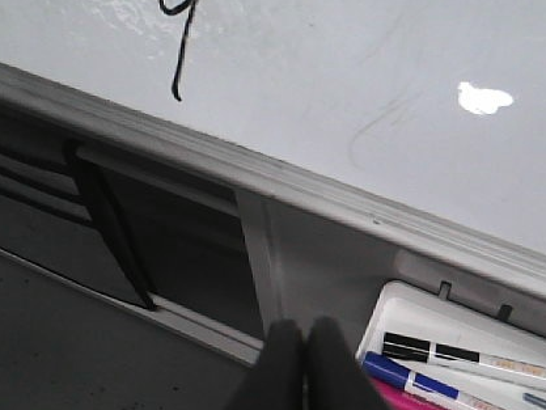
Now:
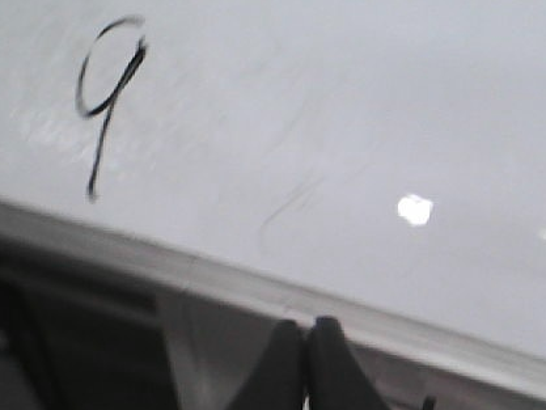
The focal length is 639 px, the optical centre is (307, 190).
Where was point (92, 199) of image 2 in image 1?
[176, 99]
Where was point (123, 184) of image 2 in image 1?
[208, 86]
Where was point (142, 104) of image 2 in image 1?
[227, 0]
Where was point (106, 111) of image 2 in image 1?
[189, 10]
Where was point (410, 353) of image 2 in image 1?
[501, 279]
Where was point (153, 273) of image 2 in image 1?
[239, 180]
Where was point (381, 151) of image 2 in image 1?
[490, 66]
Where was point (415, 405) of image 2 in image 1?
[490, 310]
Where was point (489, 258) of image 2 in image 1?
out of view
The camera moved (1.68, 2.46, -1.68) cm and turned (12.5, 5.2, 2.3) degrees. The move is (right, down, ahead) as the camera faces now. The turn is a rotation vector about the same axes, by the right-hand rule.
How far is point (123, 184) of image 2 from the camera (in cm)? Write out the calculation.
Same point in image 1: (208, 86)
Lens distortion: small
With the camera's turn undone = (208, 86) rotated by (-12.5, -5.2, -2.3) degrees = (147, 231)
Shift in y = 231 − 184 = 47 px
Pixels from centre = 231 − 190 = 41 px
Depth = (focal length × move down − pixels from centre × move ahead) / shift = (639 × 2.46 − 41 × (-1.68)) / 47 = (1571.94 − (-68.88)) / 47 = 1640.82 / 47 = 34.9 cm
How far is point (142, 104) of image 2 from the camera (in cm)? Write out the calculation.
Same point in image 1: (227, 0)
Lens distortion: small
With the camera's turn undone = (227, 0) rotated by (-12.5, -5.2, -2.3) degrees = (167, 147)
Shift in y = 147 − 104 = 43 px
Pixels from centre = 147 − 190 = -43 px
Depth = (focal length × move down − pixels from centre × move ahead) / shift = (639 × 2.46 − (-43) × (-1.68)) / 43 = (1571.94 − 72.24) / 43 = 1499.7 / 43 = 34.9 cm
